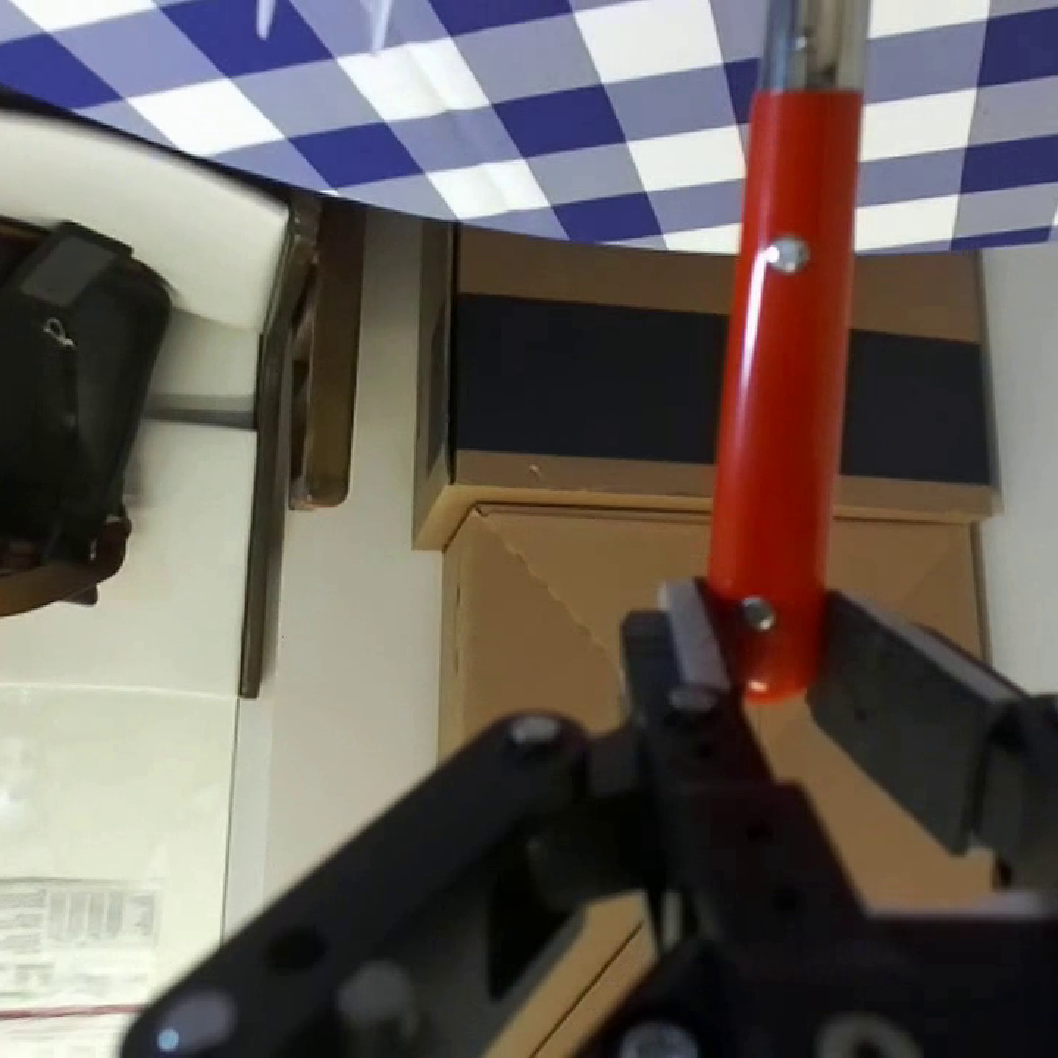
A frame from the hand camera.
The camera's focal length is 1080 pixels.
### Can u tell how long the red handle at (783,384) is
3.4 inches

